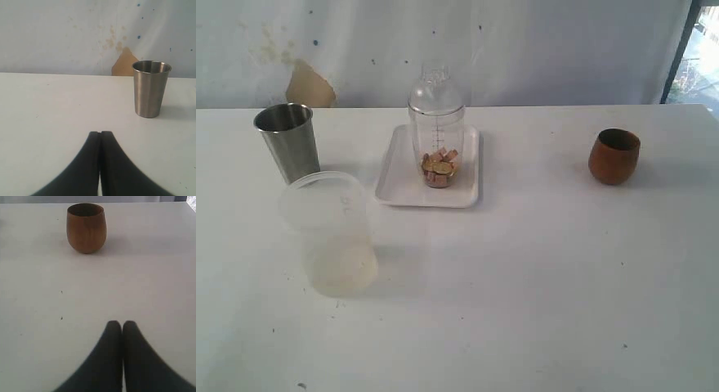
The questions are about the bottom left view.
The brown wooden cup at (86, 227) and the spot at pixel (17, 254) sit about 14.4 cm from each other.
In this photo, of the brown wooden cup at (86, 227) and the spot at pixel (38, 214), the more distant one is the spot at pixel (38, 214).
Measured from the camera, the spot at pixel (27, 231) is 56.5 cm away.
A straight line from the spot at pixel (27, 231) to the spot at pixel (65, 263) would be 16.3 cm long.
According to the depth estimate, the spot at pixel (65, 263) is 46.3 cm from the camera.
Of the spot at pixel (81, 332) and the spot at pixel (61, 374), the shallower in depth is the spot at pixel (61, 374).
